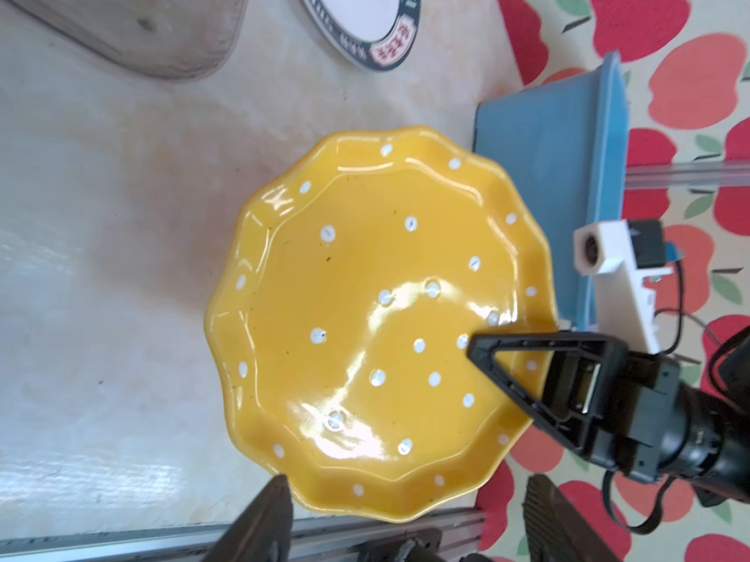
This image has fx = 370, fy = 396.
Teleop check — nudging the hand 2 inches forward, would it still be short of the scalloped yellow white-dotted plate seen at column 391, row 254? yes
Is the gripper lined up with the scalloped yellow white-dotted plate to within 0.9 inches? yes
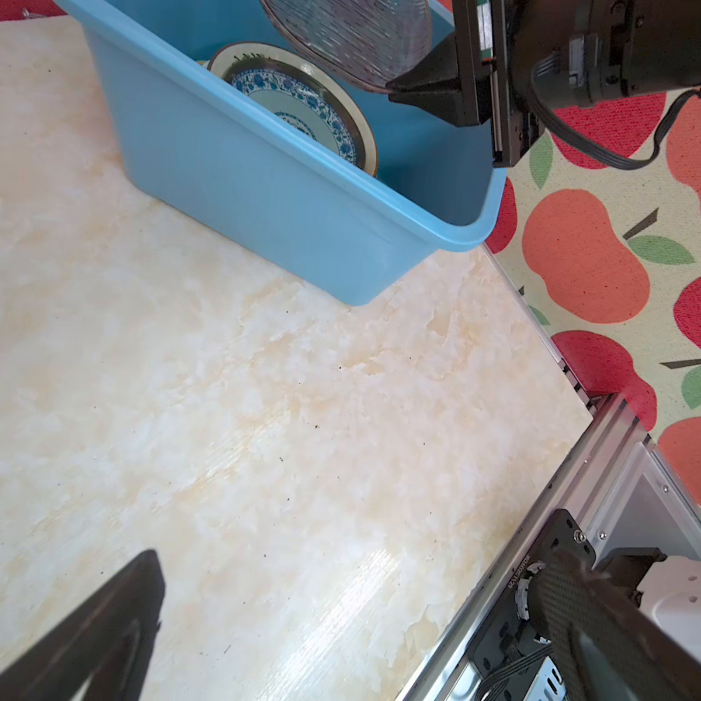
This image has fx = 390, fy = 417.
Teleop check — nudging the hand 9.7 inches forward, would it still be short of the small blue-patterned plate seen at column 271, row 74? yes
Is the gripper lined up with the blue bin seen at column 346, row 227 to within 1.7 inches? yes
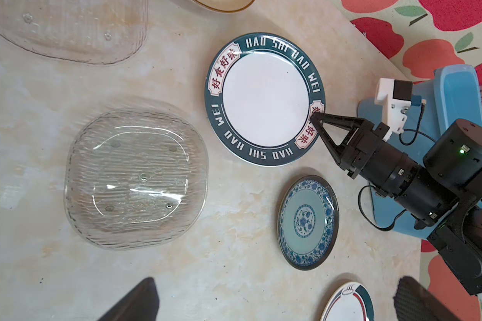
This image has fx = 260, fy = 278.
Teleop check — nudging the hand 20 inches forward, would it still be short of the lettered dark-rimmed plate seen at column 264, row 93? no
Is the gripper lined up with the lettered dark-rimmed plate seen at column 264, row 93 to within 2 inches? yes
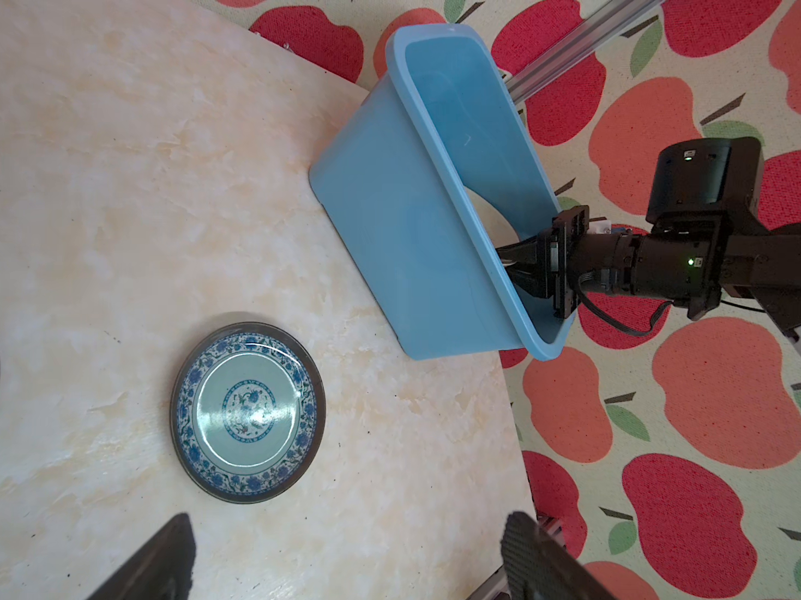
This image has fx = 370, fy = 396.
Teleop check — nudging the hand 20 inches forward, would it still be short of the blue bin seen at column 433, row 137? no
